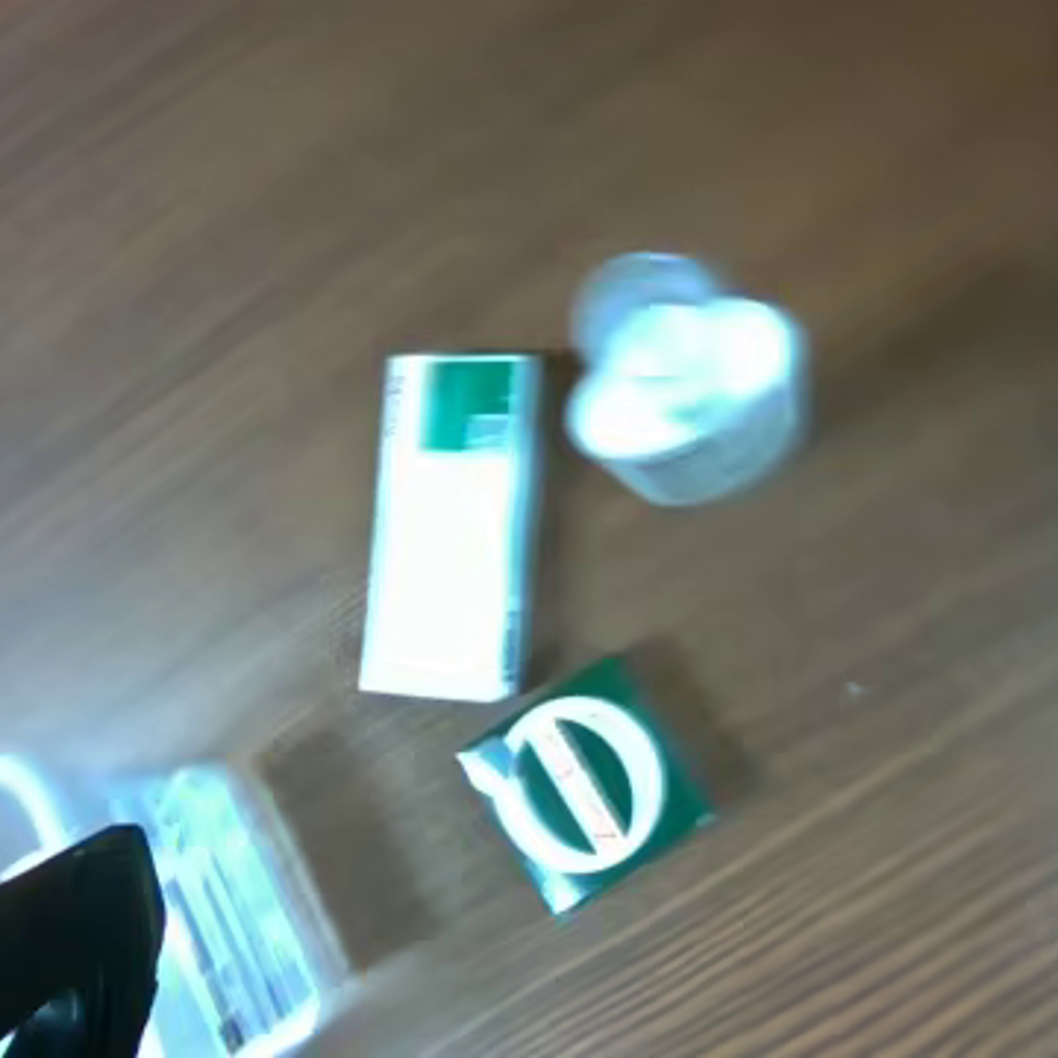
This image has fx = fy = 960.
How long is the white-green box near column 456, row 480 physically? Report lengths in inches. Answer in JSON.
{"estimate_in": 4.7}

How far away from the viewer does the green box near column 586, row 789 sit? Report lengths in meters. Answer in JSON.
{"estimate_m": 0.308}

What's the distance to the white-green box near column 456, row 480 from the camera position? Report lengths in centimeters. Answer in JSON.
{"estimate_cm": 33.0}

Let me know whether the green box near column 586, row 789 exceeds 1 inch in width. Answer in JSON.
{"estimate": true}

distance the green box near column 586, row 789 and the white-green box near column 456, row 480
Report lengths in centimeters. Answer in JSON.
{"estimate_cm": 11.3}

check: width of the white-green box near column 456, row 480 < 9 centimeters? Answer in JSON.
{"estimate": true}

